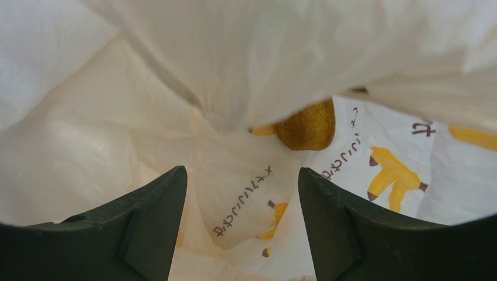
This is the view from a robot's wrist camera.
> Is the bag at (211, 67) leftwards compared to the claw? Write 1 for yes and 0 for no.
1
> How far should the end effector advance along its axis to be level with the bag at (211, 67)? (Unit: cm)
I'd say 11.5 centimeters.
